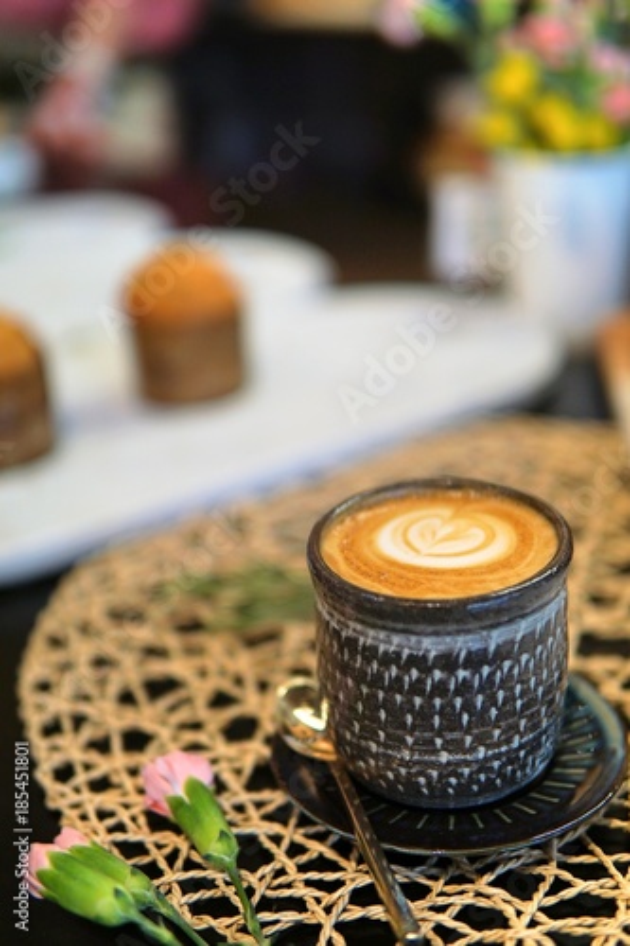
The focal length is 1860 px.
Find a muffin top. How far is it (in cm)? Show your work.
Position in the image: (180, 286)
Edges: (123, 288), (237, 286)
Apparent size = √((237 - 123)² + (288 - 286)²) = 114 px
True size ≈ 5.4 cm
Depth = focal length · true size / apparent size = 1860 · 5.4 / 114 = 88.1 cm
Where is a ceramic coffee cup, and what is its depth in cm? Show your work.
Position in the image: (441, 636)
Edges: (434, 481), (453, 806)
Apparent size = √((453 - 434)² + (806 - 481)²) = 326 px
True size ≈ 9.6 cm
Depth = focal length · true size / apparent size = 1860 · 9.6 / 326 = 54.8 cm
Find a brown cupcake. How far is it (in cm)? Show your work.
Position in the image: (186, 326)
Edges: (173, 245), (195, 400)
Apparent size = √((195 - 173)² + (400 - 245)²) = 157 px
True size ≈ 7.5 cm
Depth = focal length · true size / apparent size = 1860 · 7.5 / 157 = 88.9 cm
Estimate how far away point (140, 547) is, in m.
0.746
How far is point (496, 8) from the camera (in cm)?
90.0
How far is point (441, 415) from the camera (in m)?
0.865
